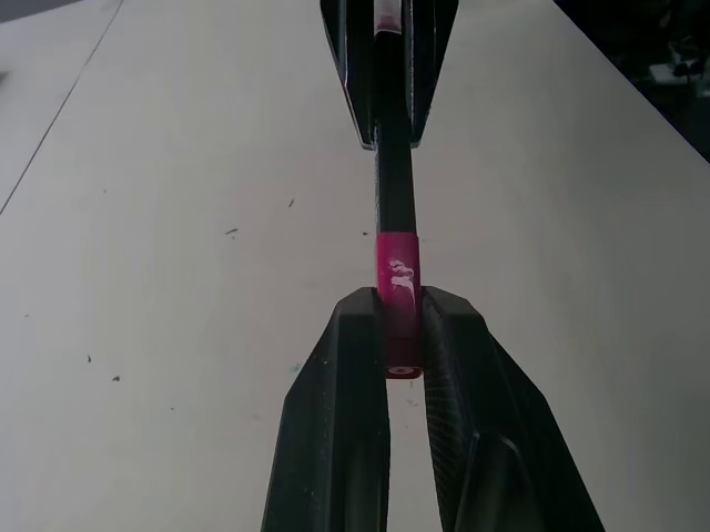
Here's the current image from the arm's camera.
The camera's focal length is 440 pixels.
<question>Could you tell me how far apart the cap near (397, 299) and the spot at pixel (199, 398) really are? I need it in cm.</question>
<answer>10.7 centimetres</answer>
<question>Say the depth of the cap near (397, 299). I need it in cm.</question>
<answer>9.5 centimetres</answer>
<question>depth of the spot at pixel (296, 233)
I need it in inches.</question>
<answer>8.1 inches</answer>
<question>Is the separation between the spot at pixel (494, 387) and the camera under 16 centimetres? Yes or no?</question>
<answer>yes</answer>
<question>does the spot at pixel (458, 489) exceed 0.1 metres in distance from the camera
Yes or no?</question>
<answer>no</answer>
